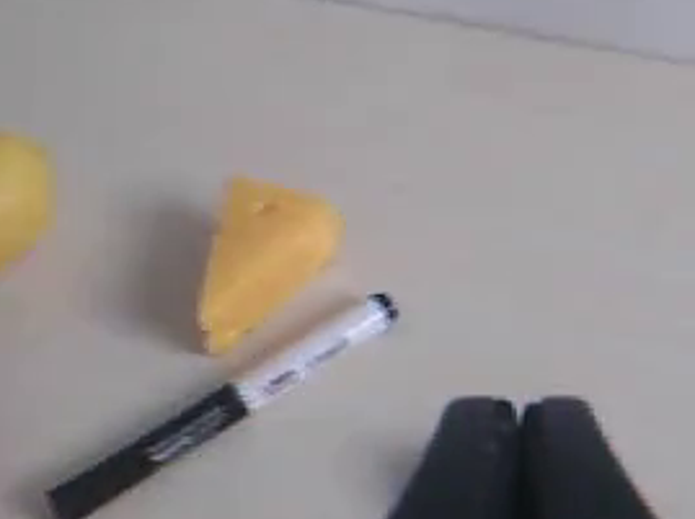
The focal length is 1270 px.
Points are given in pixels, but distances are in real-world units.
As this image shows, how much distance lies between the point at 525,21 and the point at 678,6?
0.263 feet

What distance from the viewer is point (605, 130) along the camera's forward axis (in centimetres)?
58.9

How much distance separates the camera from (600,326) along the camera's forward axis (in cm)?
52.5

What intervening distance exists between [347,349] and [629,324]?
0.383 ft

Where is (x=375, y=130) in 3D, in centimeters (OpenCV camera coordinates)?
(1.3, -6.1, 60.4)

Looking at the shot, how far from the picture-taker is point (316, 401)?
51.9 centimetres

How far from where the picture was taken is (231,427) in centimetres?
51.6

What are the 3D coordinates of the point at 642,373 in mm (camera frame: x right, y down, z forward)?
(118, 46, 509)

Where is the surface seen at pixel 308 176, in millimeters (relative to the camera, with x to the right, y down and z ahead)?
(-18, -38, 591)

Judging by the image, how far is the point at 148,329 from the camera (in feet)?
1.80

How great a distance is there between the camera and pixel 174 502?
1.642 feet

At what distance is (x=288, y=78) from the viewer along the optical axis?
0.63 m

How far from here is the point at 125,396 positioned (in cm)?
53.1

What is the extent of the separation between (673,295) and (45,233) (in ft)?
0.91

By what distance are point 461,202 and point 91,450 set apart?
0.607ft

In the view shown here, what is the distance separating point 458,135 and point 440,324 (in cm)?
10.6

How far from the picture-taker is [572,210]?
562 millimetres

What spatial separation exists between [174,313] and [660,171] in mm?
223
